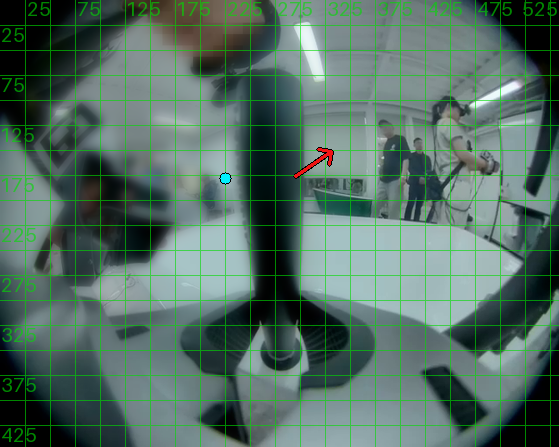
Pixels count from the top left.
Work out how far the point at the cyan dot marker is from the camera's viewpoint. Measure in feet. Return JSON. {"estimate_ft": 12.5}
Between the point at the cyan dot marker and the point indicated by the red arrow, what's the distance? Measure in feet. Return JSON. {"estimate_ft": 10.2}
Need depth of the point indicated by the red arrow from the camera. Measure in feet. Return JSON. {"estimate_ft": 9.0}
